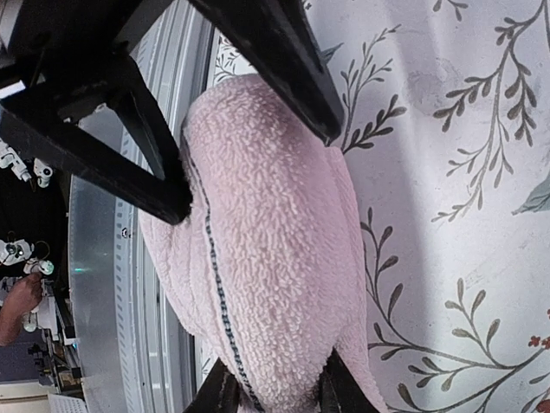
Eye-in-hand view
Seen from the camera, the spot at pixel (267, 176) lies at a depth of 8cm.
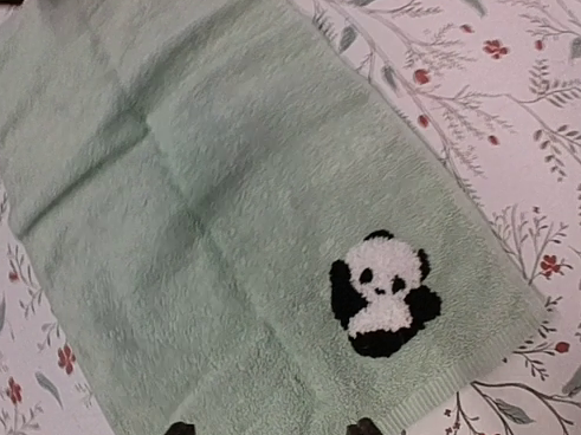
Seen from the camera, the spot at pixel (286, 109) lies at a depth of 24cm.
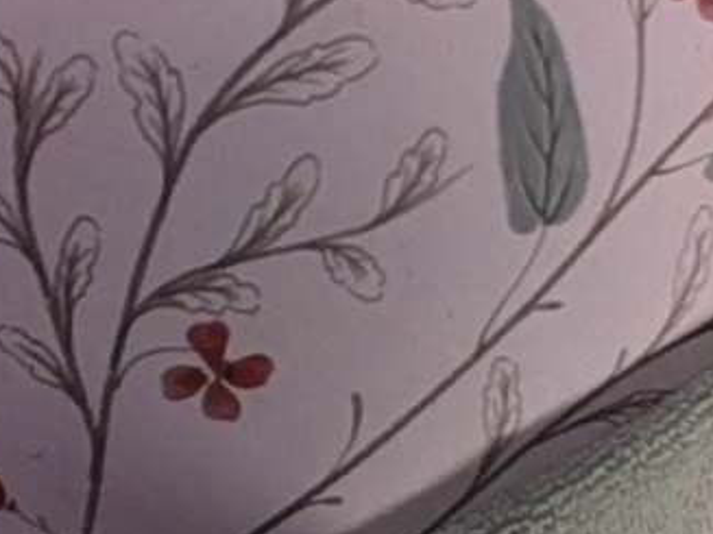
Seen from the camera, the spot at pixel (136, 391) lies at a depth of 8cm.
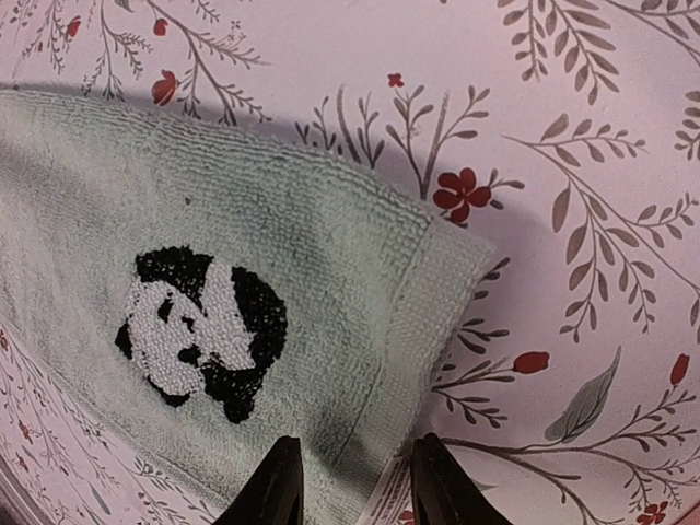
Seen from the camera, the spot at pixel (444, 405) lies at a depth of 10cm.
